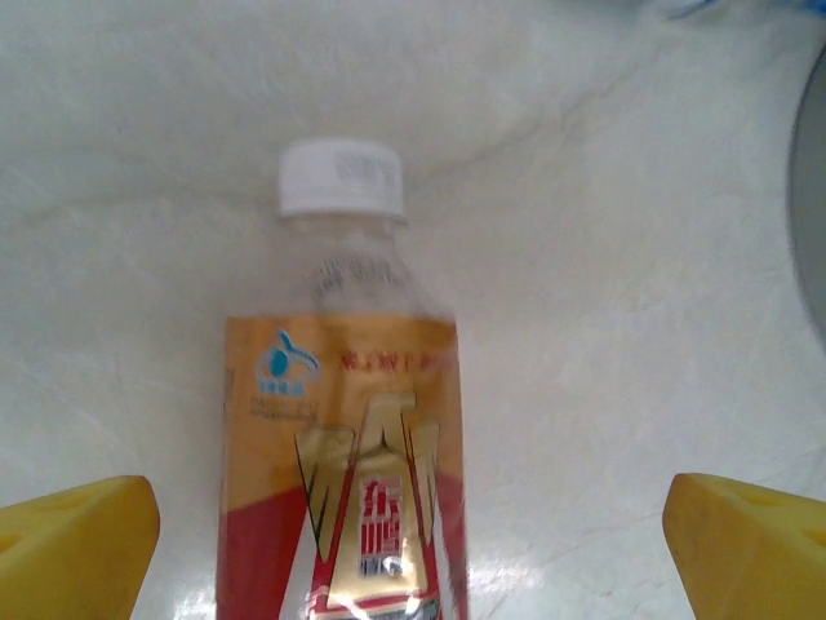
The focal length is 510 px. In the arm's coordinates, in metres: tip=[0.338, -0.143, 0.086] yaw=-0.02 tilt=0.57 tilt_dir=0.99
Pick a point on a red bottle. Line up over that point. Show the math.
Red bottle: at (342, 477)
Where the gripper would land: (390, 483)
Offset right in the image ≈ -0.010 m
Offset up in the image ≈ 0.002 m
Image right, in the arm's axes = (cos(yaw), sin(yaw)) = (cos(-0.02), sin(-0.02)) = (1.000, -0.020)
Image up, in the arm's axes = (-sin(yaw), cos(yaw)) = (0.020, 1.000)
Move = offset right × image right + offset up × image up = -0.010 × (1.000, -0.020) + 0.002 × (0.020, 1.000) = (-0.010, 0.002) m
Target = tip + move = (0.338, -0.143) + (-0.010, 0.002) = (0.328, -0.141) m
Distance to move = √((-0.010)² + 0.002²) = 0.010 m
Lined up before the move (within 0.02 m)? 0.010 < 0.02, so yes
